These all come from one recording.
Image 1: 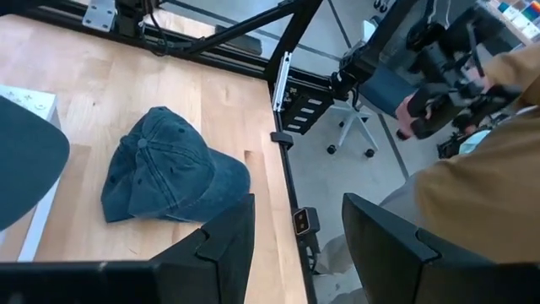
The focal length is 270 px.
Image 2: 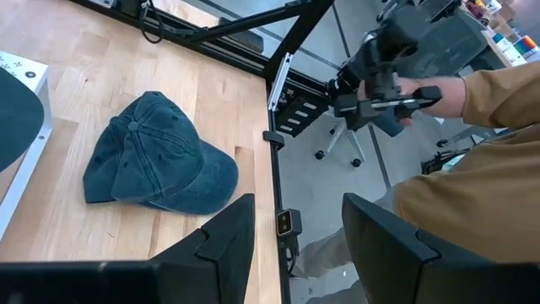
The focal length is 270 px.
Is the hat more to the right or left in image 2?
Left
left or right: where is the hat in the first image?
Left
